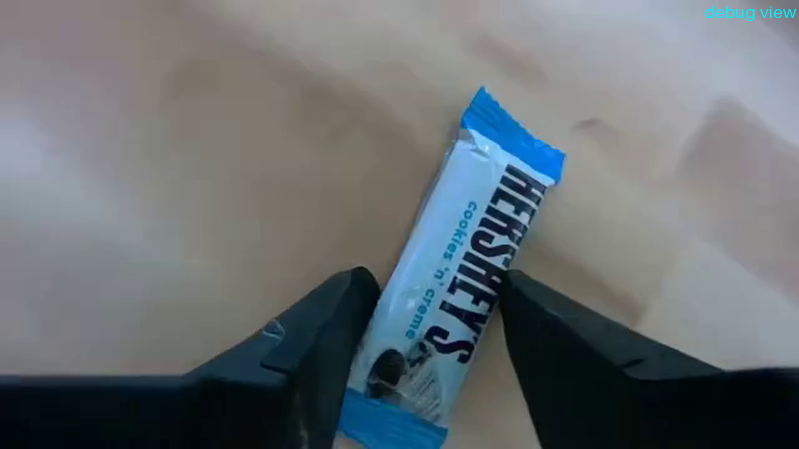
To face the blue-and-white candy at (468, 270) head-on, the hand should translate 0.006 m to the right and 0.012 m up.
